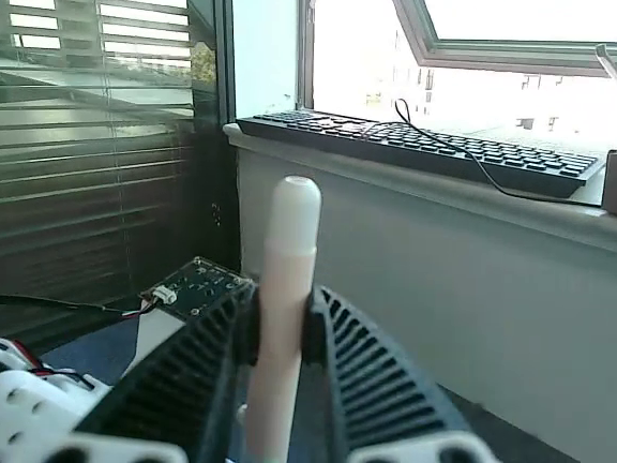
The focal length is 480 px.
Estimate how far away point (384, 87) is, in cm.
101.4
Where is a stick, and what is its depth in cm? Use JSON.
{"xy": [289, 239], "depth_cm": 11.4}
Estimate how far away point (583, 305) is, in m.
0.456
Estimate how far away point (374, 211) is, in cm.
61.2
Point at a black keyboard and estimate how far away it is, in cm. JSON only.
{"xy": [426, 146], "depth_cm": 51.3}
